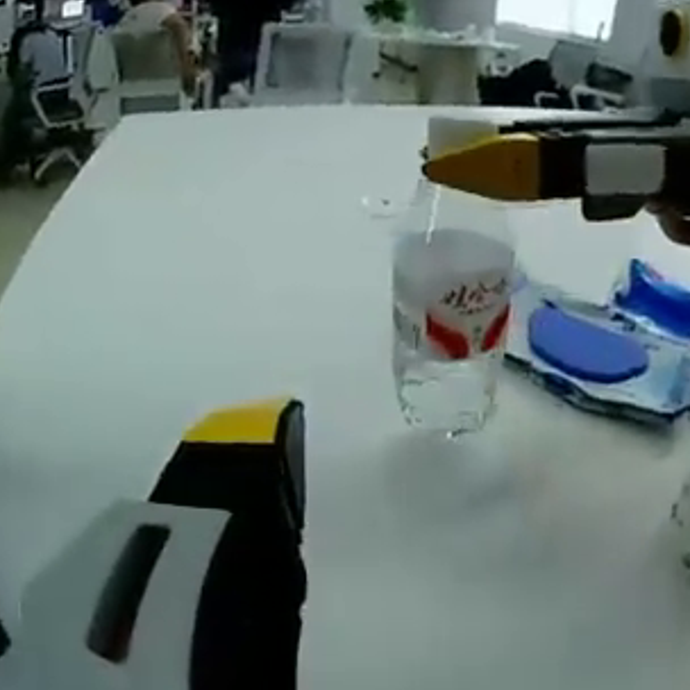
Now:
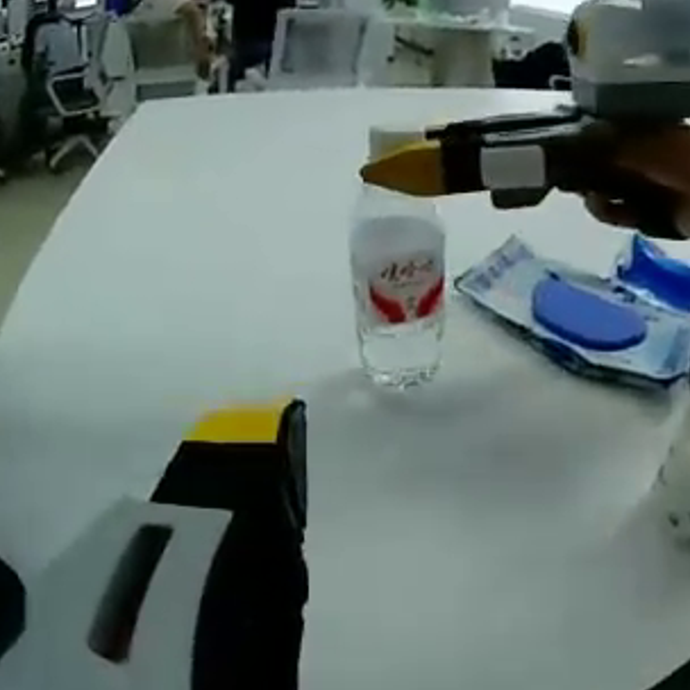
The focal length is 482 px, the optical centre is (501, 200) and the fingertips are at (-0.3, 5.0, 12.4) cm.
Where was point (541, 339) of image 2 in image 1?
[540, 373]
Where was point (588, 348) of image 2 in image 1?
[589, 381]
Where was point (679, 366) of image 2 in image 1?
[685, 399]
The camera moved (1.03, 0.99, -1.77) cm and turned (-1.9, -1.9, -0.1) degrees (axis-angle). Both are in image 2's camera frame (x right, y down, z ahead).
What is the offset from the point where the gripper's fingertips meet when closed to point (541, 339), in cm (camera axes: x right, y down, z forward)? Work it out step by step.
In image 1: (540, 373)
Lens distortion: too large to triangulate
Depth ≈ 37.0 cm
Right of the camera ≈ 3.1 cm
Down from the camera ≈ 10.9 cm
From the fingertips = (right, down, depth) - fingertips = (3.1, 10.9, 37.0) - (-0.3, 5.0, 12.4) = (3.4, 5.9, 24.6) cm
Is that point where the fingertips would close? no
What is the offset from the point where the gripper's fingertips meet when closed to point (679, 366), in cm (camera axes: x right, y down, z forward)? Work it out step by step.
In image 1: (685, 399)
Lens distortion: too large to triangulate
Depth ≈ 33.2 cm
Right of the camera ≈ 13.5 cm
Down from the camera ≈ 12.5 cm
From the fingertips = (right, down, depth) - fingertips = (13.5, 12.5, 33.2) - (-0.3, 5.0, 12.4) = (13.8, 7.5, 20.8) cm
Is that point where the fingertips would close? no
